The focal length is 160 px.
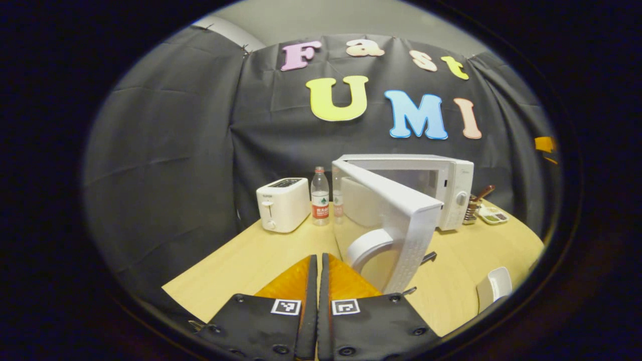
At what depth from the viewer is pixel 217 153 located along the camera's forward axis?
2.410ft

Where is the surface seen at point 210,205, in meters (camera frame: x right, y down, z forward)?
(-0.585, 0.134, 0.698)

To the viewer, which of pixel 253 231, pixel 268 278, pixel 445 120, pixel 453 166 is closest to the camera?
pixel 268 278

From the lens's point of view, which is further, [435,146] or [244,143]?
[244,143]

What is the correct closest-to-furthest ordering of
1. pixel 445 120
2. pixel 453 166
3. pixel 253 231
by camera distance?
pixel 453 166 → pixel 253 231 → pixel 445 120

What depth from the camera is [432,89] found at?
620 mm

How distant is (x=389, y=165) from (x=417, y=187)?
0.20 meters

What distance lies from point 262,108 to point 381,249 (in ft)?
3.17

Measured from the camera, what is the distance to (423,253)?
0.10 m

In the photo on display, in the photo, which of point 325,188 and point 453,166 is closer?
point 453,166

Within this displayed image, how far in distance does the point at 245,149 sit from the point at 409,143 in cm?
91.7

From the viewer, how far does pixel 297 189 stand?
1.881ft

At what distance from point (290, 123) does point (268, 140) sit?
16.2cm

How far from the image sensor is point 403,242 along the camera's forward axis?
0.326ft

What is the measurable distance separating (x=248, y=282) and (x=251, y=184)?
27.96 inches

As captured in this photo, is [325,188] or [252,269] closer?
[252,269]

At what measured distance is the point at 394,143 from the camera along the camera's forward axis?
2.437 ft

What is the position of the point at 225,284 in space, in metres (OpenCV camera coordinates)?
(-0.230, 0.275, 0.258)

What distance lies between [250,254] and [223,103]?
0.94m

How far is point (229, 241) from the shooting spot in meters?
0.46

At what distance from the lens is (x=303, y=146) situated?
2.626 feet

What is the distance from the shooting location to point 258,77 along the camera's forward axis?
770 millimetres

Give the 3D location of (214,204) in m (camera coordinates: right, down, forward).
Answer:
(-0.574, 0.130, 0.723)
